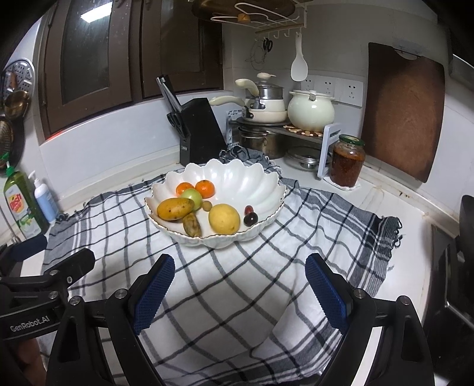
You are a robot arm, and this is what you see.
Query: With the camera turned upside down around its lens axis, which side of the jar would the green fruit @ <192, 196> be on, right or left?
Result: right
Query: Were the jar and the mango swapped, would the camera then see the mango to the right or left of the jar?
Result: right
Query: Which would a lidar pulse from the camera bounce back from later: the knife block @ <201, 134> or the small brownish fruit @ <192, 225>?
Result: the knife block
